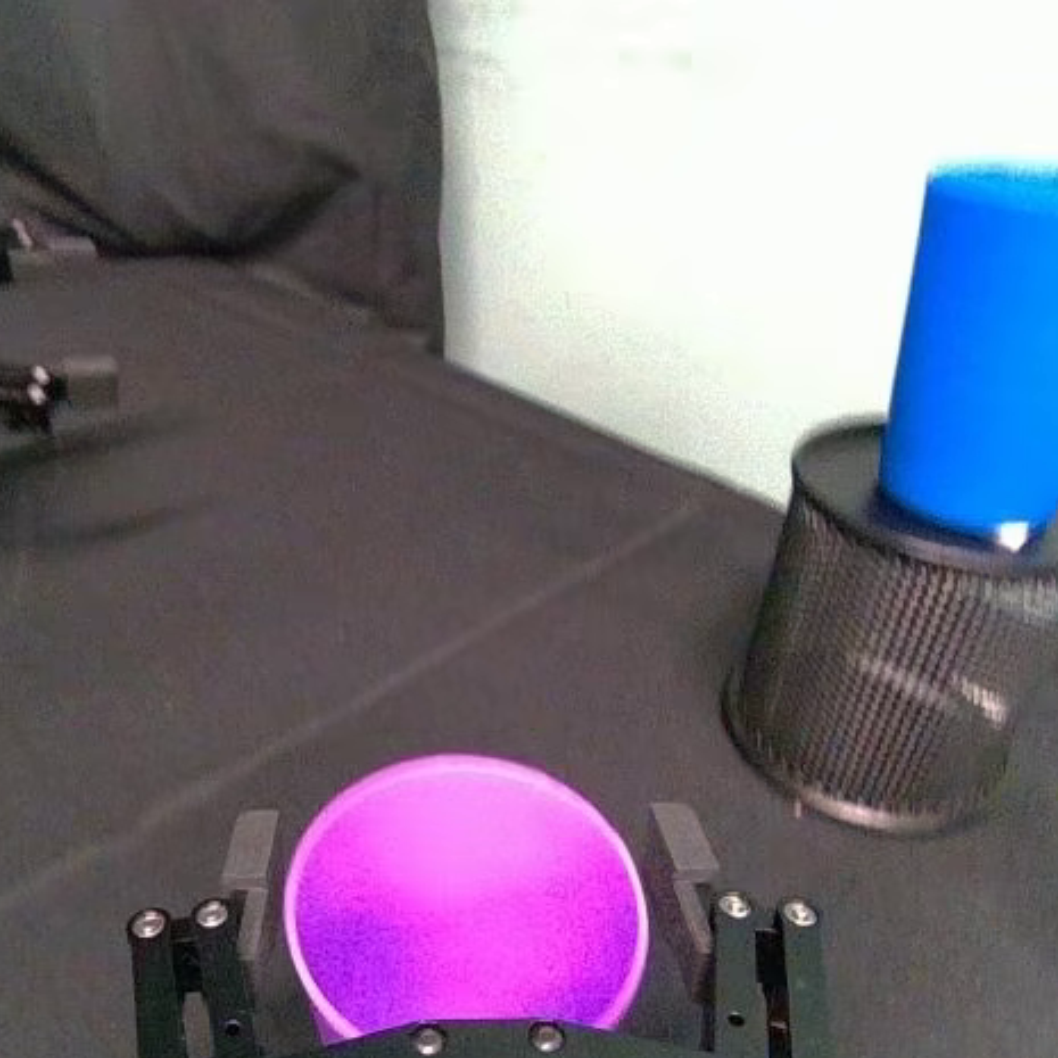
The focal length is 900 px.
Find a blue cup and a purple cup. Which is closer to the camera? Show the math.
Blue cup: pixel (1015, 340), depth ≈ 20.4 cm
Purple cup: pixel (458, 888), depth ≈ 16.8 cm
Comparison: 16.8 < 20.4
Answer: purple cup
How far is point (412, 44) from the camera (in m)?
0.753
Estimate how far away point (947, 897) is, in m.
0.249
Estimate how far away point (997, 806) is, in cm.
27.6
